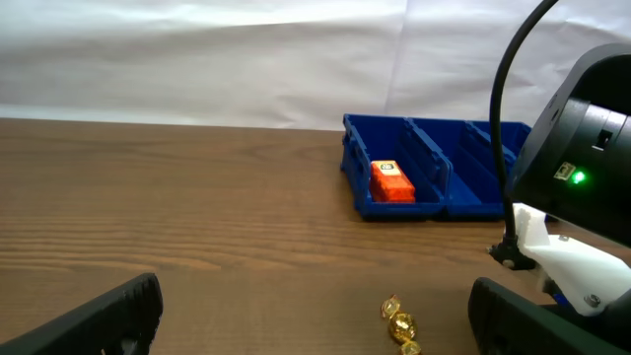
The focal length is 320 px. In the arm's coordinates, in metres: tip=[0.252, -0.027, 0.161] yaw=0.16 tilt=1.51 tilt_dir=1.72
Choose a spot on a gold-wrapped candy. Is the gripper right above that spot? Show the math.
Gold-wrapped candy: pixel (399, 323)
Where the gripper would land: below the image
Offset right in the image ≈ 0.084 m
Offset up in the image ≈ 0.107 m
Image right, in the arm's axes = (cos(yaw), sin(yaw)) = (cos(0.16), sin(0.16)) = (0.987, 0.159)
Image up, in the arm's axes = (-sin(yaw), cos(yaw)) = (-0.159, 0.987)
Move = offset right × image right + offset up × image up = 0.084 × (0.987, 0.159) + 0.107 × (-0.159, 0.987) = (0.066, 0.119) m
New position = tip + move = (0.252, -0.027) + (0.066, 0.119) = (0.318, 0.092) m
Length of the move = √(0.066² + 0.119²) = 0.136 m
Lined up (within 0.02 m)? 0.136 ≥ 0.02, so no
